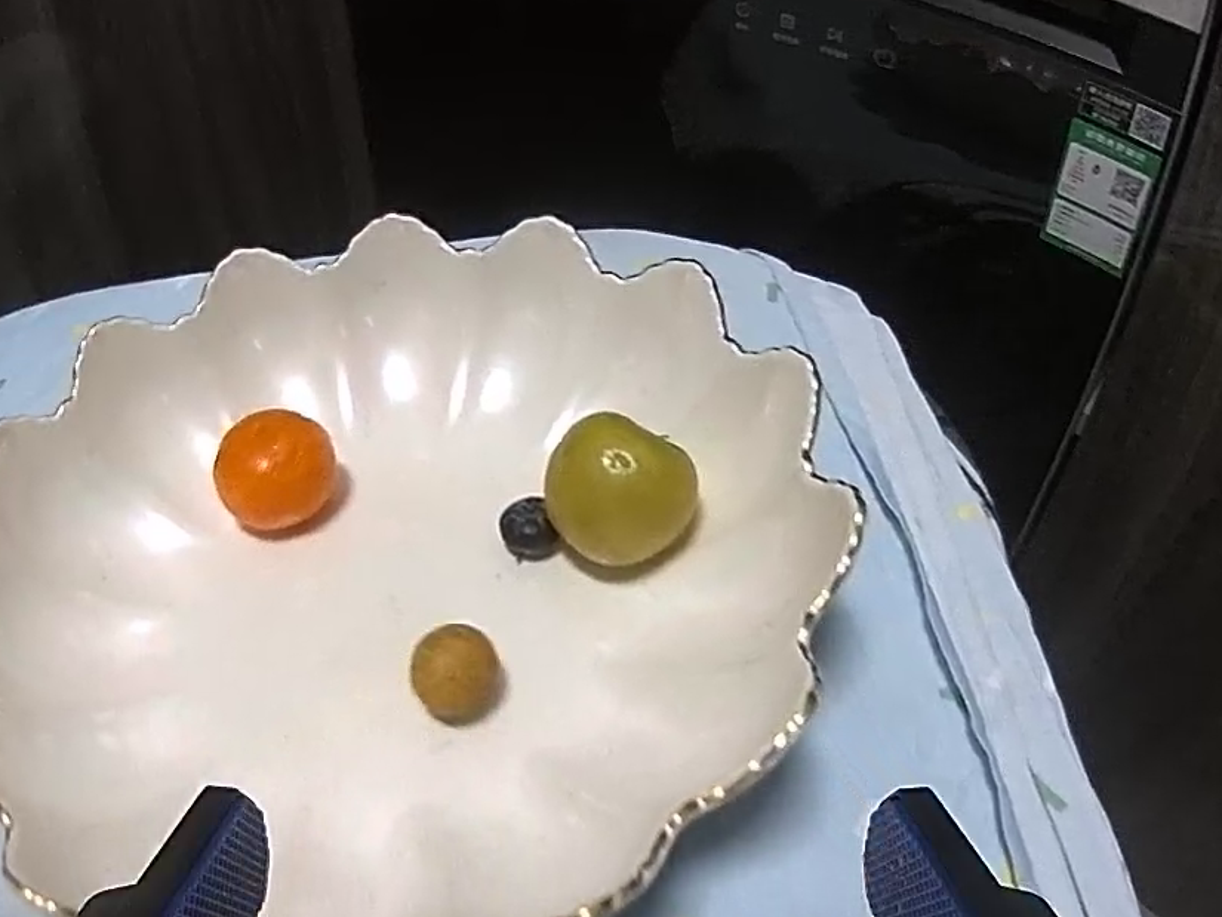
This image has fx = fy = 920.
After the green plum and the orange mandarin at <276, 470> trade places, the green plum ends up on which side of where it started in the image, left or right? Left.
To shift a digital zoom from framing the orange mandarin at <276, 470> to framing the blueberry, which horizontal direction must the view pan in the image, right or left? Right.
